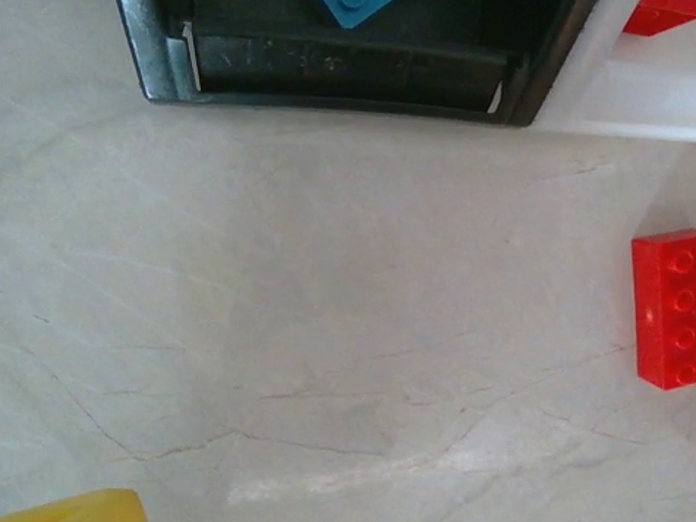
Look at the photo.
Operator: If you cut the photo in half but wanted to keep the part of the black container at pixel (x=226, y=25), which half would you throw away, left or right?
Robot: right
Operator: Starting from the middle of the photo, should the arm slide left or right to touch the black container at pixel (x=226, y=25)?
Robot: left
